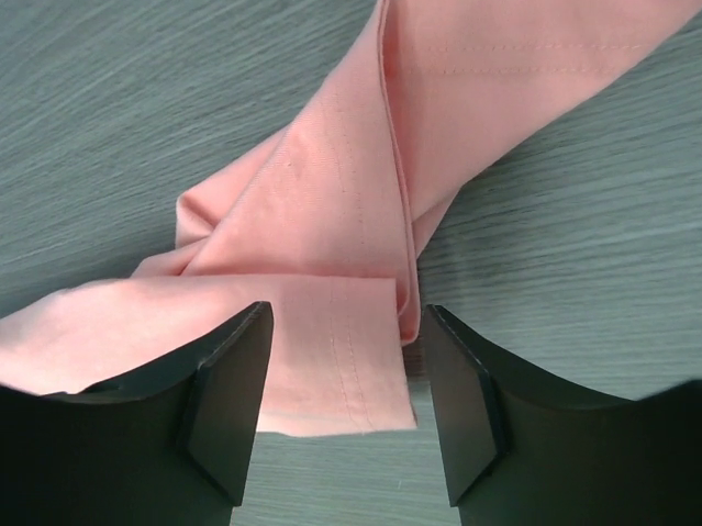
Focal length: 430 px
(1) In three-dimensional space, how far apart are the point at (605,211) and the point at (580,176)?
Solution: roughly 1.4 centimeters
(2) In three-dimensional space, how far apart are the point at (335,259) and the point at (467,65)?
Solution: roughly 7.9 centimeters
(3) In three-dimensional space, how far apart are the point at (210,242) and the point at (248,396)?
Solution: roughly 8.2 centimeters
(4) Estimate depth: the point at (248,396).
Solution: roughly 11.7 centimeters
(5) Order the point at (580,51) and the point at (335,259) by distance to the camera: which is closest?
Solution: the point at (580,51)
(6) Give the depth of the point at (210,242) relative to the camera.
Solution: roughly 17.8 centimeters
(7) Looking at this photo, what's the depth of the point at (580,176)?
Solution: roughly 14.1 centimeters
